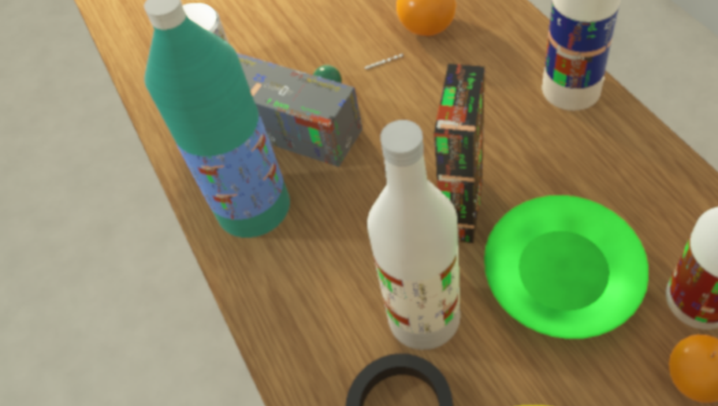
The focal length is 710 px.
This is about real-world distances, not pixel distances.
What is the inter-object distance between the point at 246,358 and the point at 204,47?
0.323m

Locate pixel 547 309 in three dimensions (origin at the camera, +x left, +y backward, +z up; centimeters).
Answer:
(-19.7, -73.1, -11.2)

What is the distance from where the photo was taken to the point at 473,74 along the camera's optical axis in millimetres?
678

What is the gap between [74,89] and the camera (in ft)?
7.655

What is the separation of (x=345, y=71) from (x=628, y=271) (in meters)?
0.462

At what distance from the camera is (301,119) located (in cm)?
82.9

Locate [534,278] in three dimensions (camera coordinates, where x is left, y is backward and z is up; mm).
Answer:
(-189, -755, -82)

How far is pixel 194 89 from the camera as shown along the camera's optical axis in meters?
0.642

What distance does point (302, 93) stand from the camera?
84.8cm

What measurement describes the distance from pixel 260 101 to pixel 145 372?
111.2cm

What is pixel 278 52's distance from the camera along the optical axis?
1.008m

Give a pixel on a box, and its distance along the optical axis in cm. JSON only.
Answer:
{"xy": [304, 111], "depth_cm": 83.1}

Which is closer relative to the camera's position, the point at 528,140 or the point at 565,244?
the point at 565,244

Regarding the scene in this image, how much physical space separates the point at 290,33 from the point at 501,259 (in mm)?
478

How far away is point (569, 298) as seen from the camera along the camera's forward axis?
0.737 m

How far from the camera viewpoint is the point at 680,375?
0.641 meters
